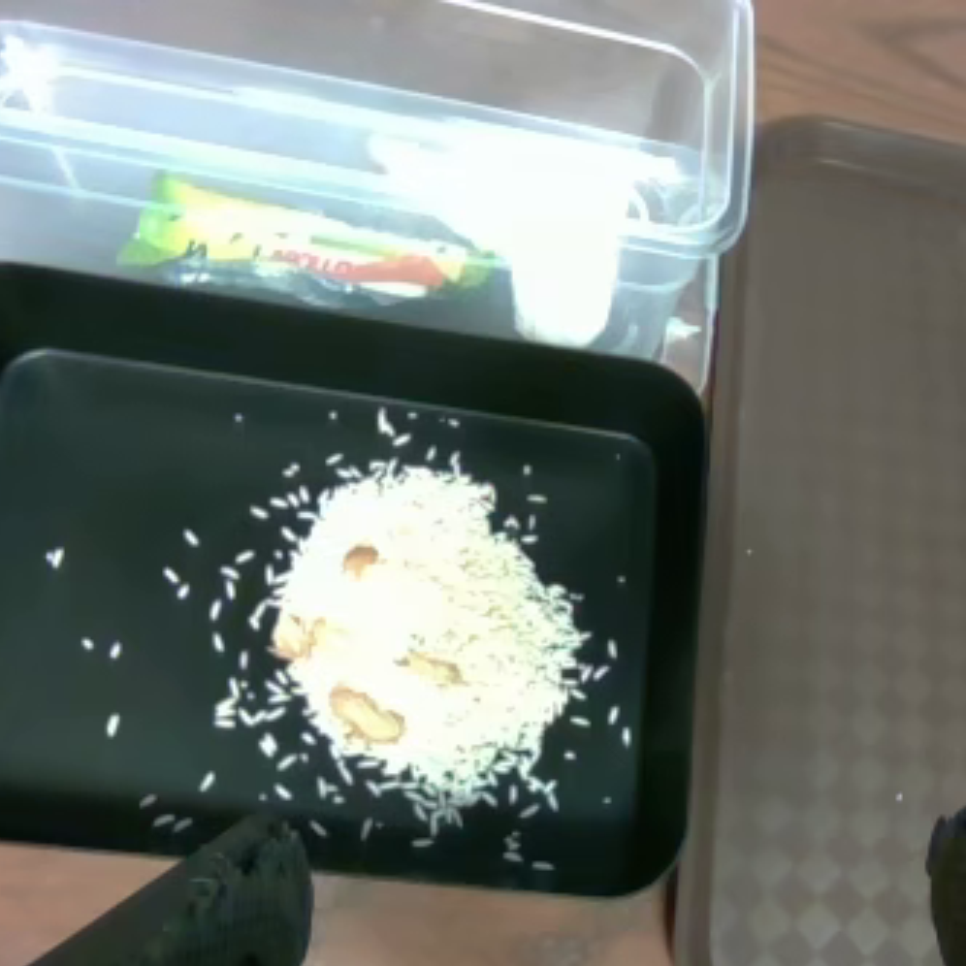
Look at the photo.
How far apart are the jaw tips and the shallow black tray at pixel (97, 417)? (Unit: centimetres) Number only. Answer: 32.1
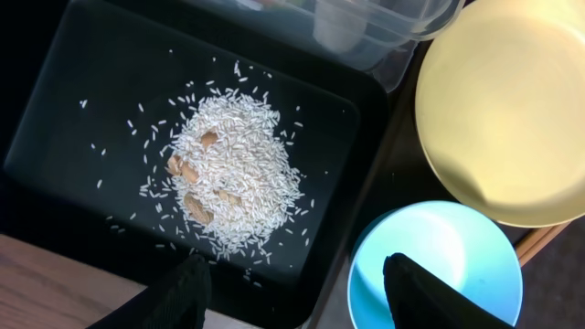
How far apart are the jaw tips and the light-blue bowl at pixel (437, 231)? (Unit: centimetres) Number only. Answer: 18.7
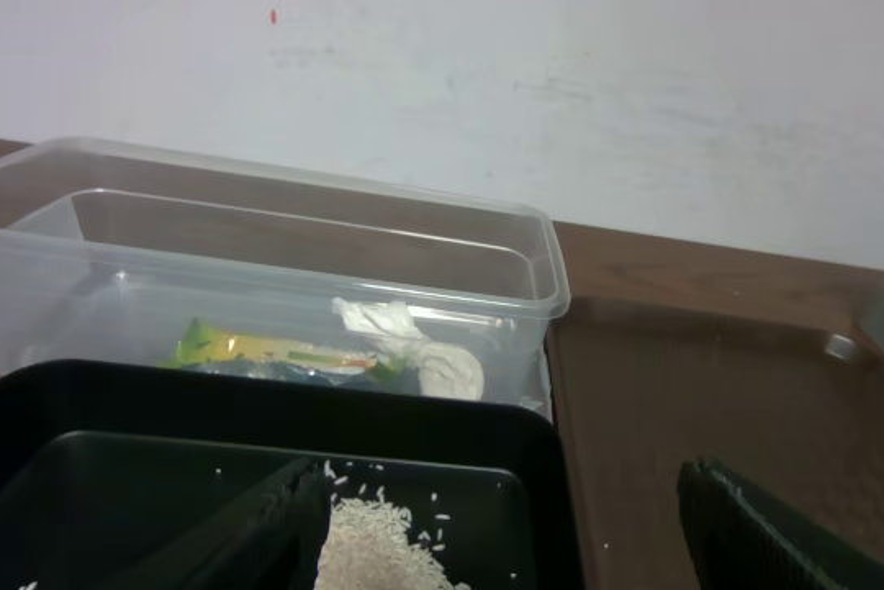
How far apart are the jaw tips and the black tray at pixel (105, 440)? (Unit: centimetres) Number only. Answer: 27.0
